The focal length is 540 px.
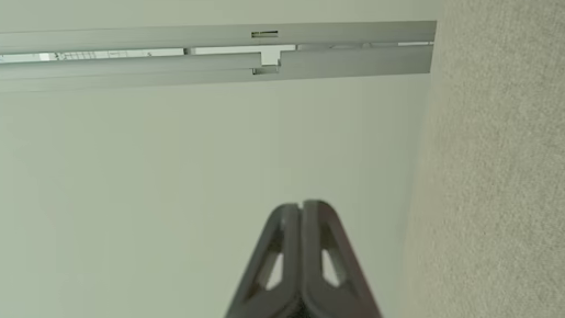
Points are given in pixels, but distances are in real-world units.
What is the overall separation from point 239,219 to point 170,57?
0.912 feet

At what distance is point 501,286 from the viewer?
0.880 ft

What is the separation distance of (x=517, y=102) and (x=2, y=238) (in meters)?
0.782

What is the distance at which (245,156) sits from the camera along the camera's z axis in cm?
78.2

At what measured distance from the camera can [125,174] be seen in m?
0.776

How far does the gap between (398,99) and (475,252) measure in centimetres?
48.1

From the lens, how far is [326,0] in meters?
0.691

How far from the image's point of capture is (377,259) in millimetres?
922

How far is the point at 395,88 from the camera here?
750 millimetres

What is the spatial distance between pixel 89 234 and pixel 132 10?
1.156 feet

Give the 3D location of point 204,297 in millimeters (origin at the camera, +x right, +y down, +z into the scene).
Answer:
(-132, 240, 922)

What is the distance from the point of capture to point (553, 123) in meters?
0.223

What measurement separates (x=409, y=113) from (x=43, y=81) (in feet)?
1.615

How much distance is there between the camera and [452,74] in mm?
348

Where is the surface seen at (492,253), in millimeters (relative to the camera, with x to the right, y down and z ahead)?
(110, 50, 281)

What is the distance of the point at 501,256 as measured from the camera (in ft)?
0.879

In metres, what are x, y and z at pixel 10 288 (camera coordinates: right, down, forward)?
(-0.436, 0.210, 0.863)

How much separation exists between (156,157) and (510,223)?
58.3cm
